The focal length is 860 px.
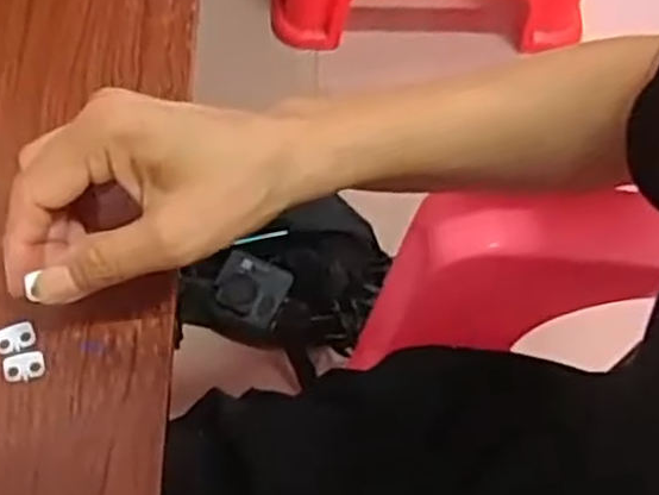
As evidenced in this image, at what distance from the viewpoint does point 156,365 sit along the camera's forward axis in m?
0.379

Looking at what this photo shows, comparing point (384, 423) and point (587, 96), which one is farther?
point (384, 423)

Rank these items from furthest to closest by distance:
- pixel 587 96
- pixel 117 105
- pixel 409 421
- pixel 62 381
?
pixel 409 421
pixel 587 96
pixel 62 381
pixel 117 105

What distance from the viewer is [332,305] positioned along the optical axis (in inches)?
35.42

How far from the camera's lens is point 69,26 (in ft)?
1.527

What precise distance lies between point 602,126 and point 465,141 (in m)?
0.079

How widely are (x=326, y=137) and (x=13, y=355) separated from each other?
170mm

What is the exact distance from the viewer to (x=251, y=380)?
902mm

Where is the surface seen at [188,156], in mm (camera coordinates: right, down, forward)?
(-55, -35, 331)

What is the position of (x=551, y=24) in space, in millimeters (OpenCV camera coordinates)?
(271, -275, 1153)

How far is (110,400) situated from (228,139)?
127 mm

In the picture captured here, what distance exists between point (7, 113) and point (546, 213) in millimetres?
285

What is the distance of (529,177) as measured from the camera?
17.38 inches

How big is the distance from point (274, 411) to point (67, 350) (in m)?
0.159

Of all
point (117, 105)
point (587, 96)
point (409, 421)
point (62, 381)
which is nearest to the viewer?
point (117, 105)

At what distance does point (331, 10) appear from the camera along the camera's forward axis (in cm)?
111.5

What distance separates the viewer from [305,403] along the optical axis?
0.504 meters

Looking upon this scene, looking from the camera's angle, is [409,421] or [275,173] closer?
[275,173]

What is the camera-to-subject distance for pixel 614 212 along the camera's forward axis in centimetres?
47.3

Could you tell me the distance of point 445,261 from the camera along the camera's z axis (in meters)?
0.464

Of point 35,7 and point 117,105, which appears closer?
point 117,105

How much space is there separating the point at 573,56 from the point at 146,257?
9.05 inches

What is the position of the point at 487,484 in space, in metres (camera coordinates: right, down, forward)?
(0.077, 0.118, 0.429)
